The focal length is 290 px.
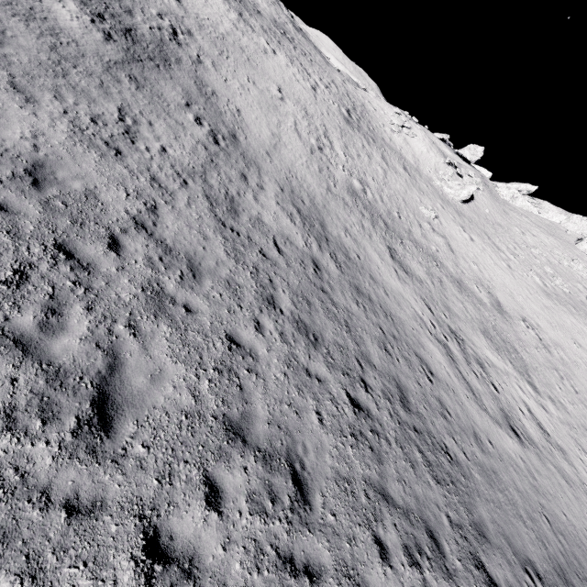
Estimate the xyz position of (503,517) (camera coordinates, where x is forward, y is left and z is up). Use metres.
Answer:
(9.57, -6.86, -7.31)

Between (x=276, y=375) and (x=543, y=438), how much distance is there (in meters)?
16.2

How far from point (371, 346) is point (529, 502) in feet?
27.3

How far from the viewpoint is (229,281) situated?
8758 mm

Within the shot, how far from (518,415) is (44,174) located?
21.5 metres

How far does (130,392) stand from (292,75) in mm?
30269

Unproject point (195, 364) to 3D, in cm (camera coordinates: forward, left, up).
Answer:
(645, 215, -156)

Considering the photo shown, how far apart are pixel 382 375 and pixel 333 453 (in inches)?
163

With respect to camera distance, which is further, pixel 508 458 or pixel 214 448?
pixel 508 458

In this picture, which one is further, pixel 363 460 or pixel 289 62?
pixel 289 62

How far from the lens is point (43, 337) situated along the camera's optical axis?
5047 mm

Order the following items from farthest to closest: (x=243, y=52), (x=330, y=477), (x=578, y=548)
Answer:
(x=243, y=52), (x=578, y=548), (x=330, y=477)

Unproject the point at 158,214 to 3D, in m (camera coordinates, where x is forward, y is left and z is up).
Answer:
(8.59, 3.96, 2.32)

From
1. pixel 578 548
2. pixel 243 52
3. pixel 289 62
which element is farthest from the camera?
pixel 289 62

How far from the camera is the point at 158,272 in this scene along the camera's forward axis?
7355 mm

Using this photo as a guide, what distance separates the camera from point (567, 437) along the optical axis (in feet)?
54.2

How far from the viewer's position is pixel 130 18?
14258 millimetres

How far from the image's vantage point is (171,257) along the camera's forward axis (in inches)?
312

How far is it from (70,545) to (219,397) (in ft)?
9.84

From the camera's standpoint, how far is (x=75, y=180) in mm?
7523

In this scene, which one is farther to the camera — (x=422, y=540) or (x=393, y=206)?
(x=393, y=206)

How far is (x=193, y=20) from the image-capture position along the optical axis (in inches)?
752

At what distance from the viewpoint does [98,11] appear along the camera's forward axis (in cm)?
1288
